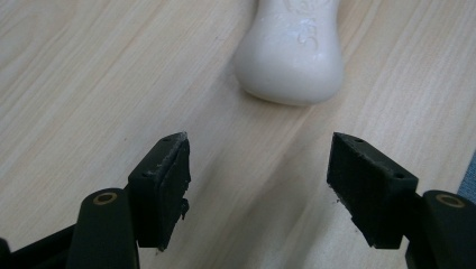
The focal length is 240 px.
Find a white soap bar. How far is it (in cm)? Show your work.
Location: (287, 58)
Opposite edges: (236, 52), (339, 52)
Size in pixels = 339 − 236 = 103 px
True size ≈ 4.7 cm
Distance = focal length × true size / size in pixels = 240 × 4.7 / 103 = 11.0 cm
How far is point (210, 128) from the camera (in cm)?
13.2
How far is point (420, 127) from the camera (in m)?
0.130
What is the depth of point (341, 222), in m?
0.120
